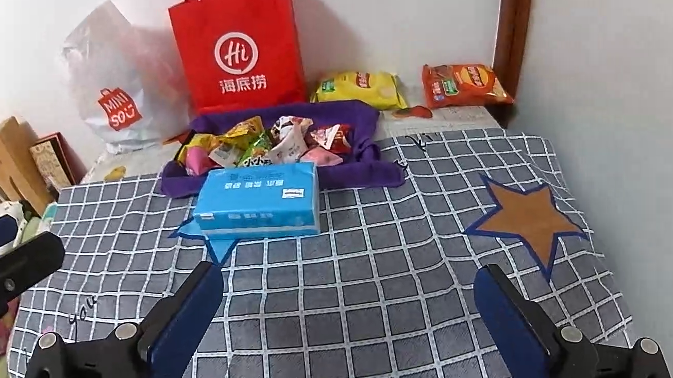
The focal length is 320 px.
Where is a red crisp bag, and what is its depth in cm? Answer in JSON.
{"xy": [455, 83], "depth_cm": 63.2}
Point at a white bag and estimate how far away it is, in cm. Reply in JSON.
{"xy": [129, 92], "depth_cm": 49.5}
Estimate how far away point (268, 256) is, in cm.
37.6
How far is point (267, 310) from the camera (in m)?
0.31
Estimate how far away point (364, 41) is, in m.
0.64
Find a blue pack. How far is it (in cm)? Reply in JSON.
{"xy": [258, 201], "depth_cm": 36.9}
